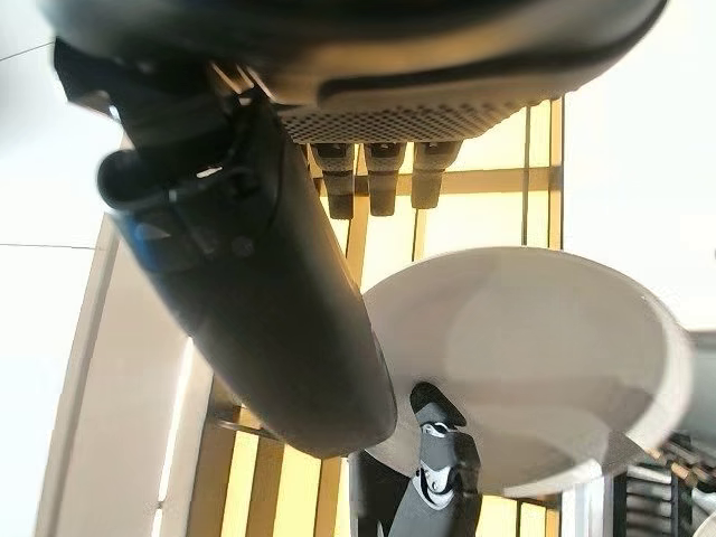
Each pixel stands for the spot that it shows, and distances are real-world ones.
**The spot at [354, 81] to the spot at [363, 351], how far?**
~6.1 centimetres.

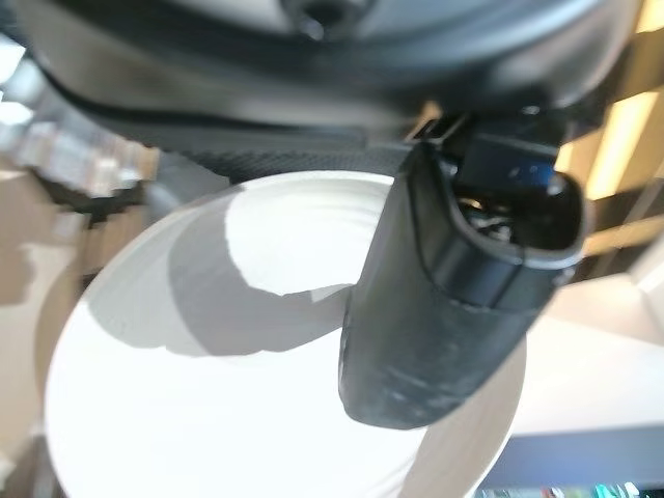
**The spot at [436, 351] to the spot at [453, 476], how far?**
~10.7 centimetres.

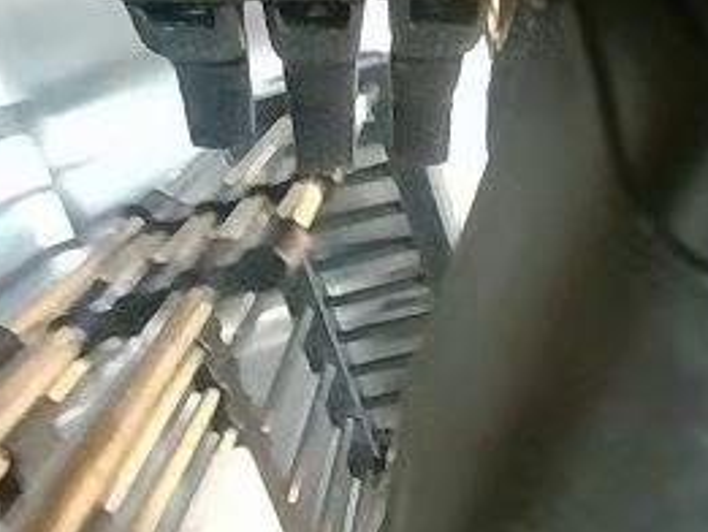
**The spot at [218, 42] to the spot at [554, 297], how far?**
~9.8 centimetres.

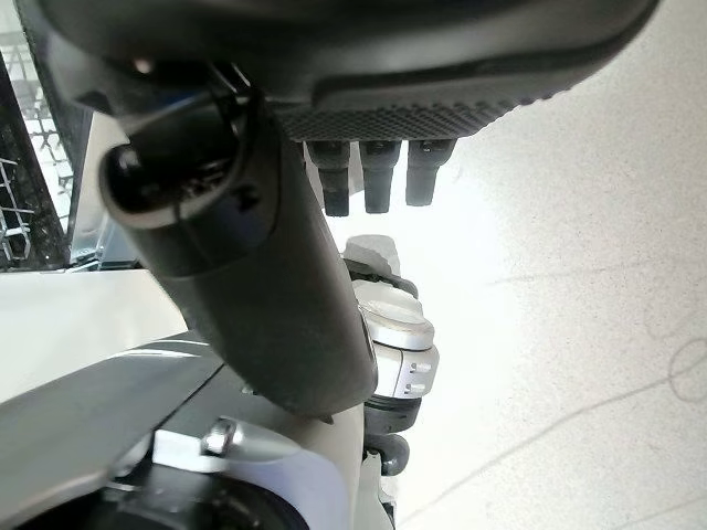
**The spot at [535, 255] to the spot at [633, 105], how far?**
~29.8 centimetres.

